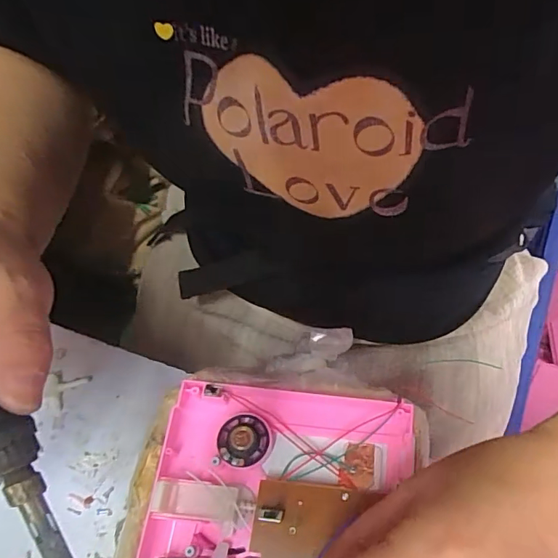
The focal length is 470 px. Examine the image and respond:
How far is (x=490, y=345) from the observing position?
40.3cm

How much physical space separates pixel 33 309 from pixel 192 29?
0.136 metres

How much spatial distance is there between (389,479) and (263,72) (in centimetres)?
20.7

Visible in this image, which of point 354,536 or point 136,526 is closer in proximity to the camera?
point 354,536

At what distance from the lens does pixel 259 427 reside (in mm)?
261

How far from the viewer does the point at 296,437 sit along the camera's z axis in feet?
0.849

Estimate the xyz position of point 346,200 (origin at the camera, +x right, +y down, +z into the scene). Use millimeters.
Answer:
(37, -39, 245)

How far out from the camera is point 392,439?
255mm

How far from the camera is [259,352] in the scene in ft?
1.302

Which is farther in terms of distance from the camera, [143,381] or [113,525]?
[143,381]

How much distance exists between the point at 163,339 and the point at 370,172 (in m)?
0.272

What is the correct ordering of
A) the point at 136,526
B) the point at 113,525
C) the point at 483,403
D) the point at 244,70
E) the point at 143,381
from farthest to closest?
the point at 483,403
the point at 143,381
the point at 113,525
the point at 136,526
the point at 244,70

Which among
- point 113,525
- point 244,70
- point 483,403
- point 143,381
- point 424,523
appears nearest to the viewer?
point 424,523

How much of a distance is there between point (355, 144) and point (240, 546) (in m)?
0.206

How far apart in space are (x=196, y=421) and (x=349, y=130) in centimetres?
17.4

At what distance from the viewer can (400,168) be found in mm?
215

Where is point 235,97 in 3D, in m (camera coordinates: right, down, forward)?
(-0.017, -0.078, 0.222)

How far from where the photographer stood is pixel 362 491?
239 mm

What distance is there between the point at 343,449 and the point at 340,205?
5.30 inches

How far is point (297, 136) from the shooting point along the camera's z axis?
0.221 meters

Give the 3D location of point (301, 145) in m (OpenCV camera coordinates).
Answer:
(0.013, -0.059, 0.224)

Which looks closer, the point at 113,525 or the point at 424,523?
the point at 424,523

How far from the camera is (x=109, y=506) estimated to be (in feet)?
0.921
